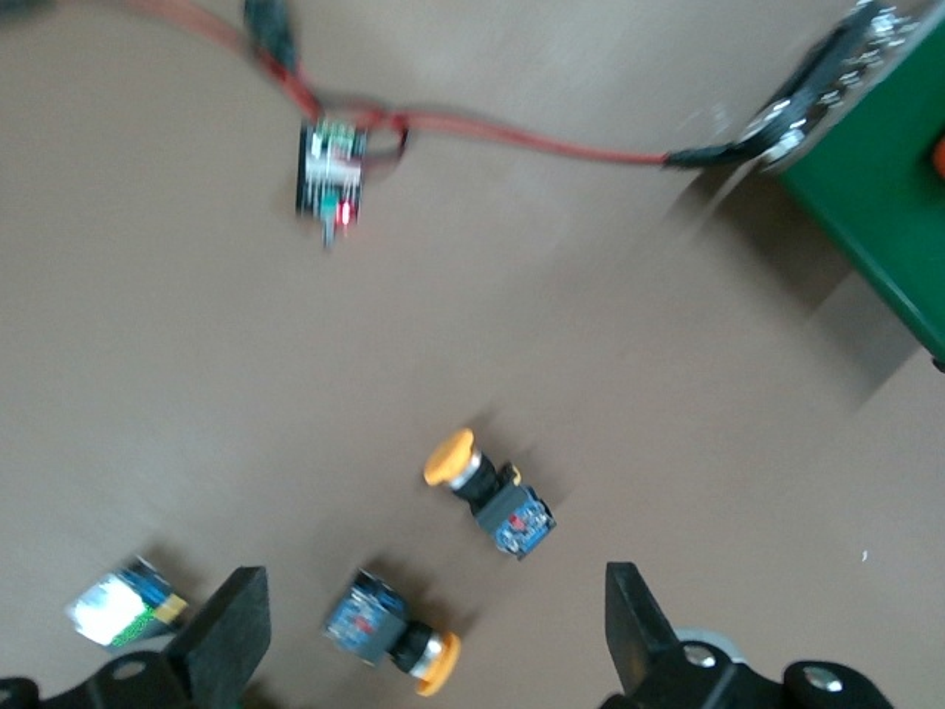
Hey, how wide's the small circuit board seen at column 332, row 146?
[A] 6.9 cm
[B] 3.6 cm
B
